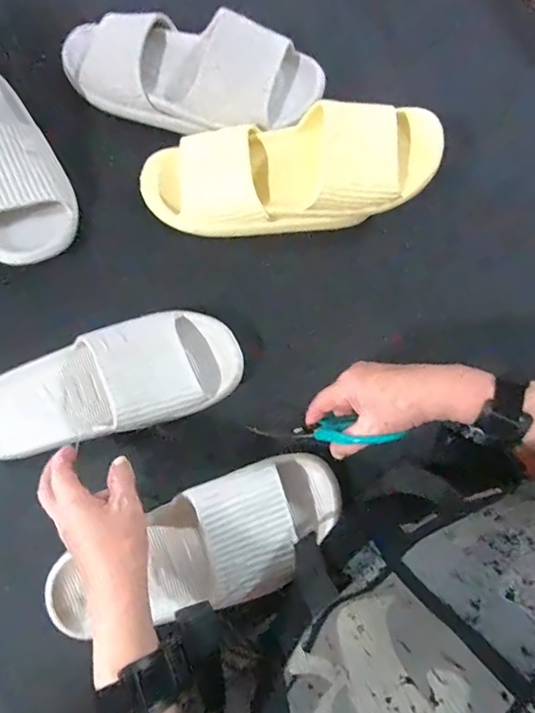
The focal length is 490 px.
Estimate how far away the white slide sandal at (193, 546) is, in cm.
45.5
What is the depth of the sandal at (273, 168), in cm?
52.7
